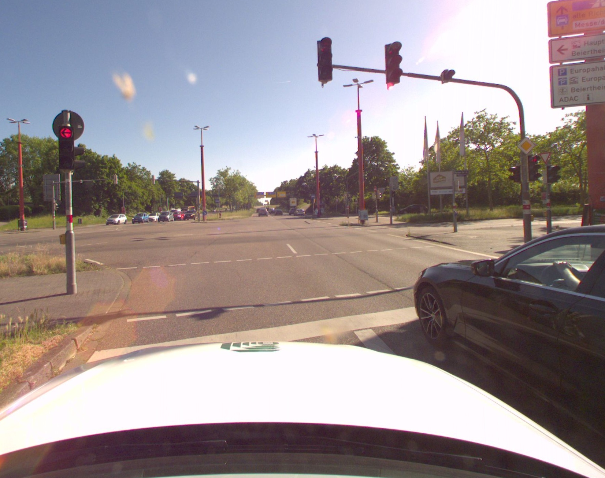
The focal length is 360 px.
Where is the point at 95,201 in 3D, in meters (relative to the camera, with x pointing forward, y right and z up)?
(61.82, -39.59, 6.84)

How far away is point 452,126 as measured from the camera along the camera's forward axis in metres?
40.8

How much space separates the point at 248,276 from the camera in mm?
8174

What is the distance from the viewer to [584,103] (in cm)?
1067

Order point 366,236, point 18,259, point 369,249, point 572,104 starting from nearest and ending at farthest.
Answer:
point 18,259
point 572,104
point 369,249
point 366,236

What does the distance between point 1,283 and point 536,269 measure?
9.74m

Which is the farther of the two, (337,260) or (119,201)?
(119,201)

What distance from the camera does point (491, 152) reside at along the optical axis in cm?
3794

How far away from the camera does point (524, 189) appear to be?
232 ft

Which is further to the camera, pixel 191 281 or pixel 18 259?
pixel 18 259

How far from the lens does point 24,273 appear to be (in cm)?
835

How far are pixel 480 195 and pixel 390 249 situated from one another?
234 feet

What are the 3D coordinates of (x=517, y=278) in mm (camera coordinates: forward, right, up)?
(3251, 1697, -298)

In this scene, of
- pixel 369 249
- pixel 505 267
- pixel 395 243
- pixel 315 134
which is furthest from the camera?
pixel 315 134

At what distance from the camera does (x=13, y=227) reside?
4249 centimetres

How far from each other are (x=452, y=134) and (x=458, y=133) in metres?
1.29

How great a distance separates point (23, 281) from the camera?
7.46m

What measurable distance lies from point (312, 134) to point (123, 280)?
49296 millimetres

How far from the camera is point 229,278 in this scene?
7.97 meters

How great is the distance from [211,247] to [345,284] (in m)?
8.28

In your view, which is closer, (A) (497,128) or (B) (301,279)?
(B) (301,279)

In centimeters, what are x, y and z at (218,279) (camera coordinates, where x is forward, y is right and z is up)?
(791, -194, -89)

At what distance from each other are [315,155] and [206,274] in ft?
159
